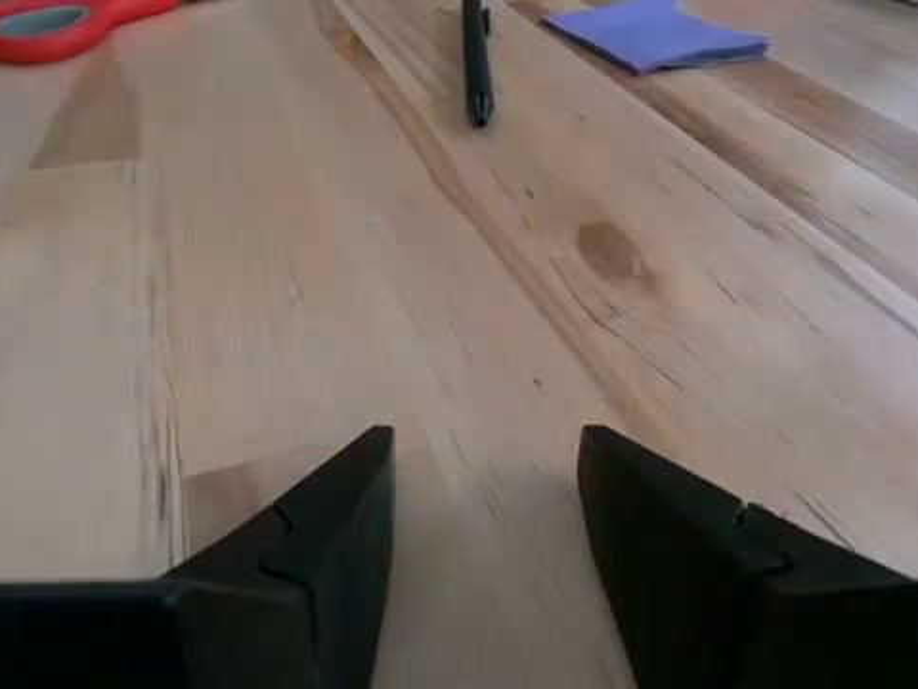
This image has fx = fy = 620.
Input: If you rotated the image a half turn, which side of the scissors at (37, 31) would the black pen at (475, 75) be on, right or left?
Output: left
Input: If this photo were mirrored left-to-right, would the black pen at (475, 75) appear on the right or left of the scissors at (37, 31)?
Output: left
